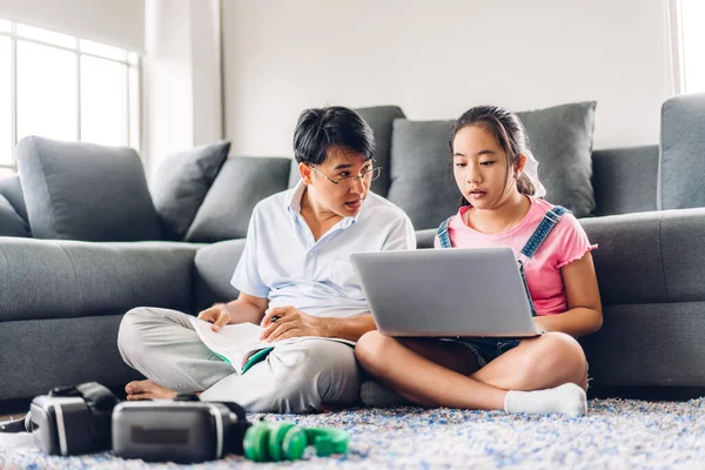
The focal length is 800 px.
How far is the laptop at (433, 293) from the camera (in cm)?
153.0
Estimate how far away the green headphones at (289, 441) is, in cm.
119.4
